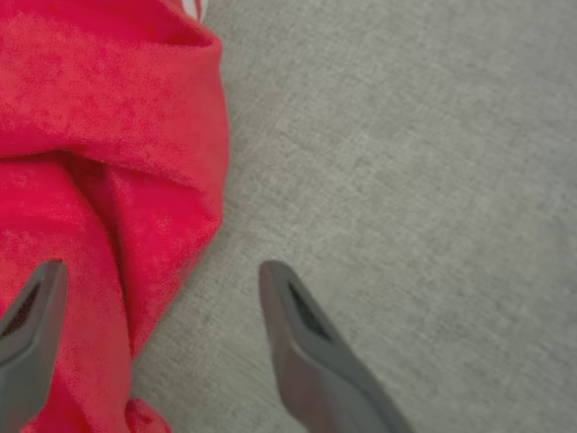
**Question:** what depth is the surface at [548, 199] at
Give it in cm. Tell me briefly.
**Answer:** The surface at [548, 199] appears at a camera distance of 19.2 centimetres.

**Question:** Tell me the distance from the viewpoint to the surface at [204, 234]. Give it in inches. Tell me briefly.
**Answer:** The surface at [204, 234] has a depth from the camera of 5.4 inches.

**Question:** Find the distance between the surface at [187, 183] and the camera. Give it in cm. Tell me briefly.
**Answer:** The surface at [187, 183] has a depth from the camera of 12.9 centimetres.

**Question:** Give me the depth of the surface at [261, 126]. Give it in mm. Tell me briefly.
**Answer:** The camera sees the surface at [261, 126] at a depth of 178 millimetres.

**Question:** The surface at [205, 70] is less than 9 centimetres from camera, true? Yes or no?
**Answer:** no

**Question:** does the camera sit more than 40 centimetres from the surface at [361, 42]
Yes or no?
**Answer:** no

